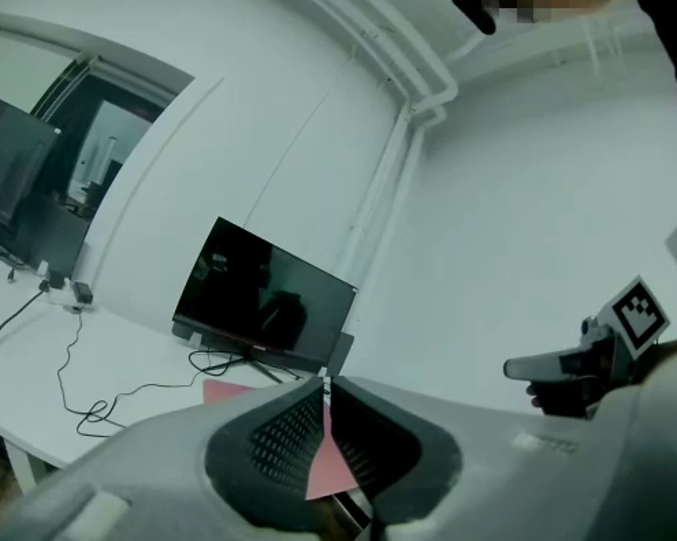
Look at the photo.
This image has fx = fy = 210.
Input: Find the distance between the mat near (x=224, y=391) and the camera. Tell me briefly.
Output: I'd say 0.5 m.
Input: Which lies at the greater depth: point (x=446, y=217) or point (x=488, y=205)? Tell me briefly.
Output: point (x=446, y=217)
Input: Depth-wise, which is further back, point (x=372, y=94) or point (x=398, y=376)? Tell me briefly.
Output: Farther: point (x=372, y=94)
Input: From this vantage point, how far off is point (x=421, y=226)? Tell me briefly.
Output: About 1.4 m.
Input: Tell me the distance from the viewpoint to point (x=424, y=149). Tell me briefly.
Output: Around 1.6 m.
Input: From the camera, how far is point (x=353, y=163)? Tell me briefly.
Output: Looks like 1.2 m.
